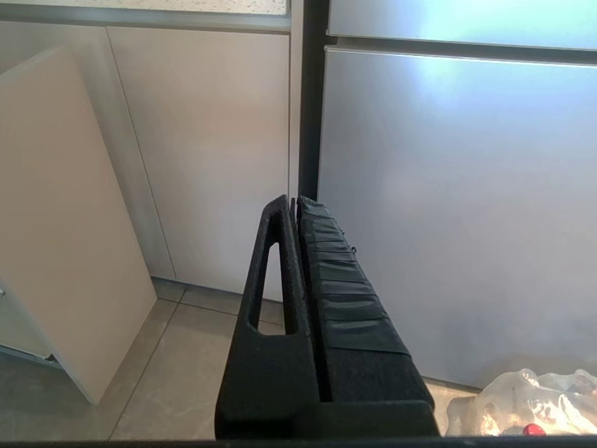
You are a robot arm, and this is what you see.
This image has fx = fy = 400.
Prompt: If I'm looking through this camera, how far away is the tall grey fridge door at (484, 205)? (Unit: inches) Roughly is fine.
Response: About 24 inches.

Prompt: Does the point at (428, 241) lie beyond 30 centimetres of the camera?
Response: Yes.

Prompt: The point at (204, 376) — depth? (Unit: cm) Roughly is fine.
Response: About 95 centimetres.

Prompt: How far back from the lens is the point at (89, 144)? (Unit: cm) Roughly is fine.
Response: About 64 centimetres.

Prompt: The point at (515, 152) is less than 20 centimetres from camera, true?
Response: No.

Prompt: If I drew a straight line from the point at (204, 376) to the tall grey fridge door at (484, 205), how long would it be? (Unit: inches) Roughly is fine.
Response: About 28 inches.

